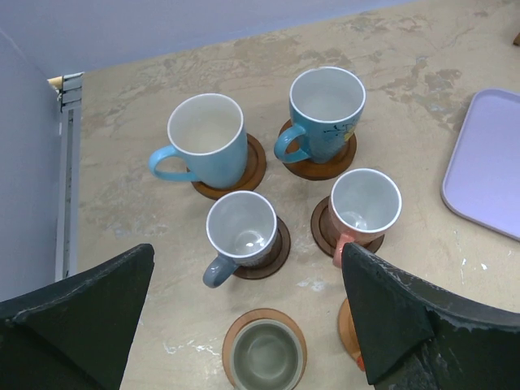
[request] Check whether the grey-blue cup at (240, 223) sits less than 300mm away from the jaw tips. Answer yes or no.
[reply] Yes.
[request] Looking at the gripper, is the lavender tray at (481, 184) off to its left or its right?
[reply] Right.
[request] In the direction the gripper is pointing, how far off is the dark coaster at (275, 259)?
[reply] 118mm.
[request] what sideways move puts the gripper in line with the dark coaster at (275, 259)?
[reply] Right by 22mm.
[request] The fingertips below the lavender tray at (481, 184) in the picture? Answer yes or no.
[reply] Yes.
